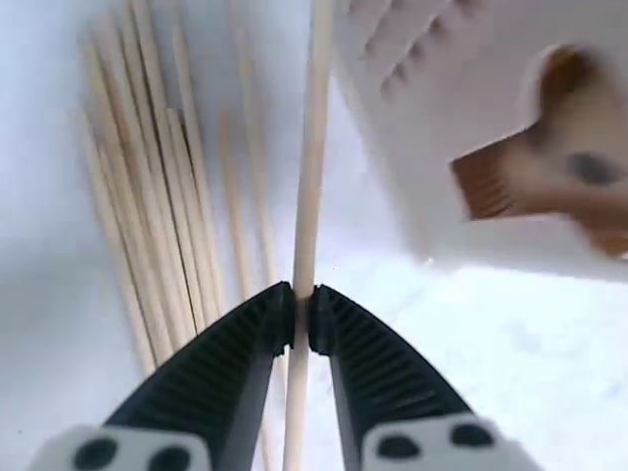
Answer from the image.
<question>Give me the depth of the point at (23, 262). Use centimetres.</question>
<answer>19.6 centimetres</answer>
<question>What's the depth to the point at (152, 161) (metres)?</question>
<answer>0.204 metres</answer>
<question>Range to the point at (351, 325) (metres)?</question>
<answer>0.119 metres</answer>
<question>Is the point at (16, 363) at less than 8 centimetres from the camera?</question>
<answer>no</answer>
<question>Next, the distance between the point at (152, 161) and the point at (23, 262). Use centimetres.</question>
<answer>6.9 centimetres</answer>
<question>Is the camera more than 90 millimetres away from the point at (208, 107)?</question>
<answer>yes</answer>
